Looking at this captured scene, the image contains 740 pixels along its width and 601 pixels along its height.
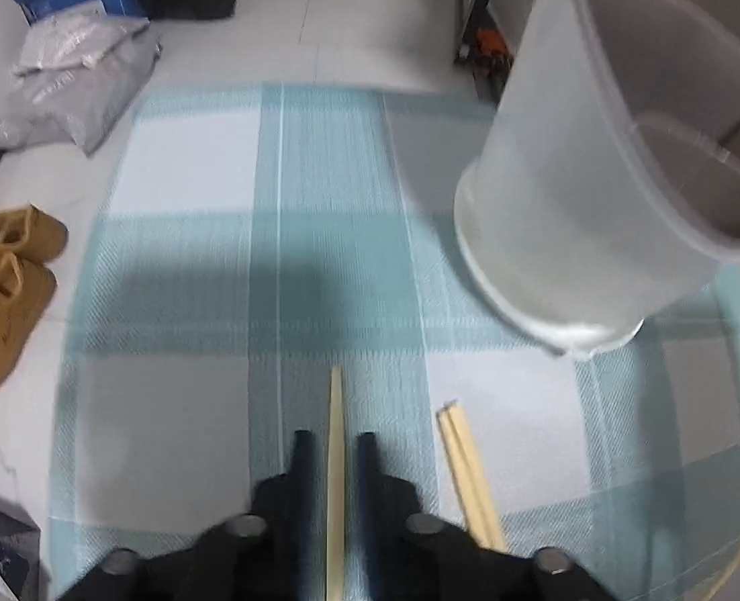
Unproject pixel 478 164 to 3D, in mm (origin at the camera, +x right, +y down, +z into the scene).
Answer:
(48, -60, 171)

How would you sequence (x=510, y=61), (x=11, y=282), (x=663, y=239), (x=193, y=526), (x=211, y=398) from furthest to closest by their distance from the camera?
(x=510, y=61) > (x=11, y=282) > (x=211, y=398) > (x=193, y=526) > (x=663, y=239)

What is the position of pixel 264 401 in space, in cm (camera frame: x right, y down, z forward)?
(-4.0, 3.8, 15.0)

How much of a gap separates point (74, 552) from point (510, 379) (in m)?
0.197

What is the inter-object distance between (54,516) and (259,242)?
15.0cm

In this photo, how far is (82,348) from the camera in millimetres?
144

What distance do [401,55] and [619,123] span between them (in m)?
1.038

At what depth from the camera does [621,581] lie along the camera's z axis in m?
0.135

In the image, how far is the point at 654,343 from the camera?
0.190 m

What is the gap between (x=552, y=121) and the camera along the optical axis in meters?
0.100

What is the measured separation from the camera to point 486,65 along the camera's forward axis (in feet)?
2.924

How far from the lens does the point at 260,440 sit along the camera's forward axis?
144 mm

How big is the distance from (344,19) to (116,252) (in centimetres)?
113.9

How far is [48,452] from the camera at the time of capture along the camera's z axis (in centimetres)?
46.4

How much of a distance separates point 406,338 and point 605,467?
113mm

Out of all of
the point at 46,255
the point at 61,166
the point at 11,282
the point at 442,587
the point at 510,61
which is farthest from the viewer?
the point at 510,61

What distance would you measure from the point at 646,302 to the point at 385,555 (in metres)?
0.118

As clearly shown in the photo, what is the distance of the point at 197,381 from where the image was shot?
0.486ft

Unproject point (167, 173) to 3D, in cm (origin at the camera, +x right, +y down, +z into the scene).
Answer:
(-10.1, -6.7, 18.6)

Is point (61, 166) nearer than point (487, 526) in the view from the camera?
No

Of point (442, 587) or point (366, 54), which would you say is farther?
point (366, 54)

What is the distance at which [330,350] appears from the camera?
163 millimetres

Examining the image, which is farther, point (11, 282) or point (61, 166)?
point (61, 166)
